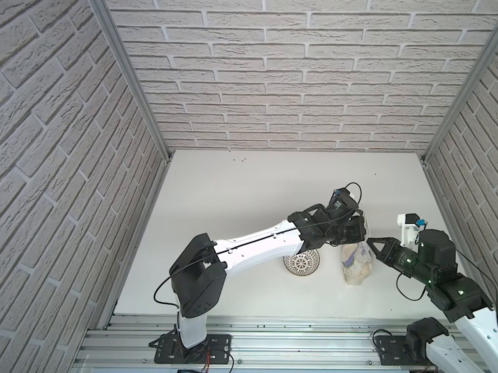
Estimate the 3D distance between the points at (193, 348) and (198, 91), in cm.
82.4
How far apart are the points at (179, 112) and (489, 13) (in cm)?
108.7
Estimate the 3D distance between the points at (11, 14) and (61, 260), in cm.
54.1
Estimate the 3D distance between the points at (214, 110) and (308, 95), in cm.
37.0
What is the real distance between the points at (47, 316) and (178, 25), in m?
0.854
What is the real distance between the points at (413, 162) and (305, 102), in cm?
57.0
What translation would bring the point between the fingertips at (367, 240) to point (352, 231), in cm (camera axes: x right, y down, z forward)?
-6.2, -4.0, -7.4
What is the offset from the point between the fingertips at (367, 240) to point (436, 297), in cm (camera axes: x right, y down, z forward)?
6.8, 6.4, -22.2
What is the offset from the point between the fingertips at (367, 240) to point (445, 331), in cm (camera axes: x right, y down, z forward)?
14.8, 19.0, -11.4
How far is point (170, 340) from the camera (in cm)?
76.0
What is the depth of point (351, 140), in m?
1.201
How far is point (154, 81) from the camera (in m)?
0.992
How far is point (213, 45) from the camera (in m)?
0.890
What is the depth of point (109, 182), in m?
0.861
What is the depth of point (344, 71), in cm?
95.9
